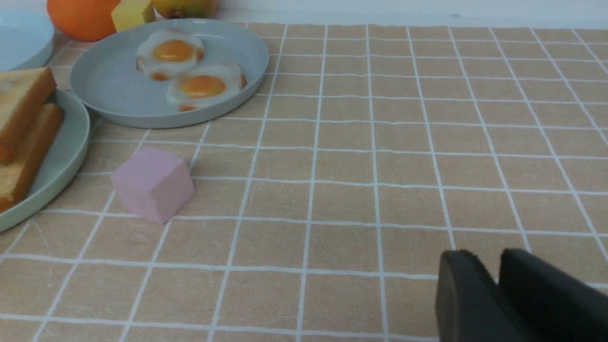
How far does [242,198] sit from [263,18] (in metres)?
0.313

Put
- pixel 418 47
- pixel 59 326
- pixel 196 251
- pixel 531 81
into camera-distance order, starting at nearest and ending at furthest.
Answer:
pixel 59 326 < pixel 196 251 < pixel 531 81 < pixel 418 47

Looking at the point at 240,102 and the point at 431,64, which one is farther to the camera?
the point at 431,64

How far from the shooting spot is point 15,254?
0.280 m

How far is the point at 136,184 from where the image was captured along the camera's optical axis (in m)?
0.278

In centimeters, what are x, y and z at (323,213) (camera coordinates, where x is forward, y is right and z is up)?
(30.7, 0.7, -2.5)

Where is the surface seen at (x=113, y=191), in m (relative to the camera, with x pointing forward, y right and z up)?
(0.322, -0.149, -0.009)

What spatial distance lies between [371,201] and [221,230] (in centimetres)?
10.9

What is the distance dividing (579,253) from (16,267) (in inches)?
14.21

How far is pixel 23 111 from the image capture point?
1.069ft

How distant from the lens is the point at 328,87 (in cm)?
42.9

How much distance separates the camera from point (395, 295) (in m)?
0.260

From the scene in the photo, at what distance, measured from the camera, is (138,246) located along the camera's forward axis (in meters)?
0.285

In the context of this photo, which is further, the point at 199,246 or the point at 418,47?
the point at 418,47

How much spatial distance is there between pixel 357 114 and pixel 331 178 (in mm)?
89

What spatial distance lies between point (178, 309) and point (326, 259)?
0.309 feet

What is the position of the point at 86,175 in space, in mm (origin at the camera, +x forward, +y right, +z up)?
(334, -175, 2)

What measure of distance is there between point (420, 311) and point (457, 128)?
0.188 meters

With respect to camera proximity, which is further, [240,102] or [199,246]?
[240,102]

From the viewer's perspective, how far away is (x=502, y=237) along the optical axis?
29.2 centimetres

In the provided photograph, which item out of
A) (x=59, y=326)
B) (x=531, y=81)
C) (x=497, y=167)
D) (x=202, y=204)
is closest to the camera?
(x=59, y=326)

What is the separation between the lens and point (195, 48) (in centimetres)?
46.7

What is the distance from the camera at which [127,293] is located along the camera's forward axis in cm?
26.0
